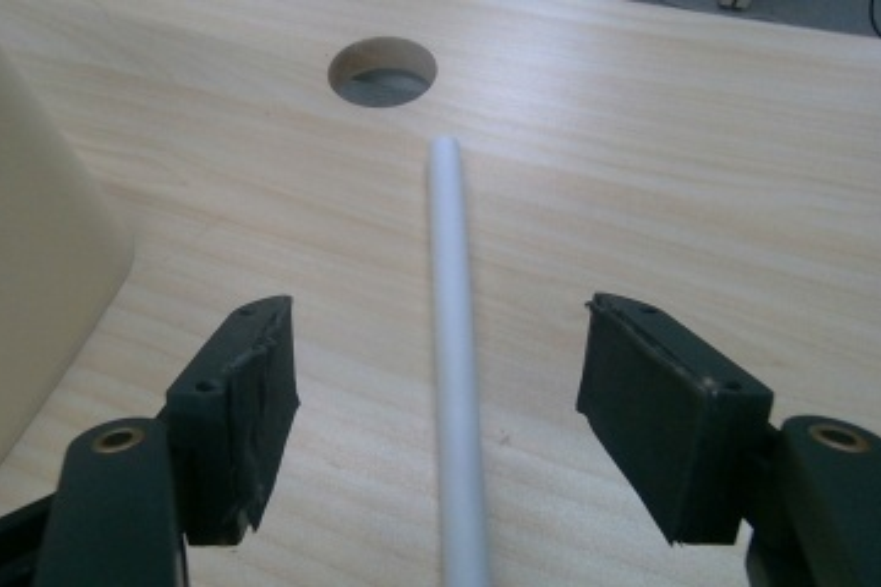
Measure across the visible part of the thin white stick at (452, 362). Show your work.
True size ≈ 1.2 cm
Edge pixels: (436, 363), (475, 361)
Size in the image = √((475 − 436)² + (363 − 361)²) = 39 px
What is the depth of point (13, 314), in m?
0.150
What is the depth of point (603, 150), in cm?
21.4
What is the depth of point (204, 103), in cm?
23.9
